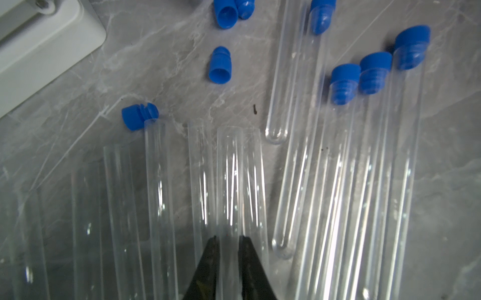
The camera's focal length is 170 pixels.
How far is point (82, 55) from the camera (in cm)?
13.2
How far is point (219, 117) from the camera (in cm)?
12.0
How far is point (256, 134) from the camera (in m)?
0.117
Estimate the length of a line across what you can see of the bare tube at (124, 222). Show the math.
True span ≈ 2.0 cm
Edges: (110, 224), (137, 221)
Span in the image = sqrt((137 - 110)^2 + (224 - 221)^2) = 27 px
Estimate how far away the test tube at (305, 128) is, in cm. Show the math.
True span ≈ 1.7 cm
Edges: (291, 127), (315, 130)
Span in the image = sqrt((315 - 291)^2 + (130 - 127)^2) = 24 px
Depth = focal length * true span / span in the image = 170 * 1.7 / 24 = 12.0 cm
